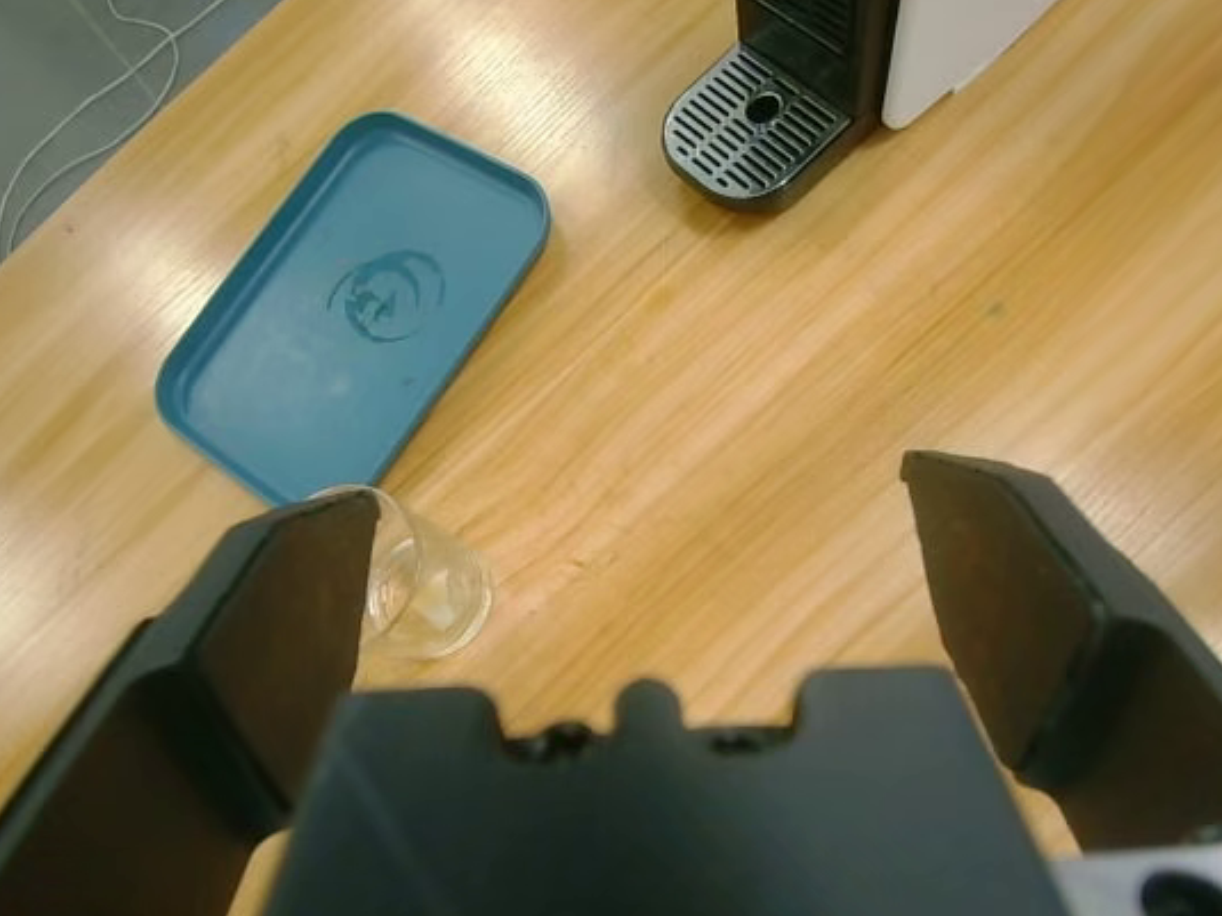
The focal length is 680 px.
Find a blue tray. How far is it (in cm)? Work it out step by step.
Pixel: (320, 352)
Opposite edges: (233, 472), (470, 148)
Span in pixels = √((470 − 233)² + (472 − 148)²) = 401 px
Actual span ≈ 24.0 cm
Distance = focal length × actual span ÷ span in pixels = 680 × 24.0 ÷ 401 = 40.7 cm
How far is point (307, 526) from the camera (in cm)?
9.7
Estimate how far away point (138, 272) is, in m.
0.450
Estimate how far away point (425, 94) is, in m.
0.435
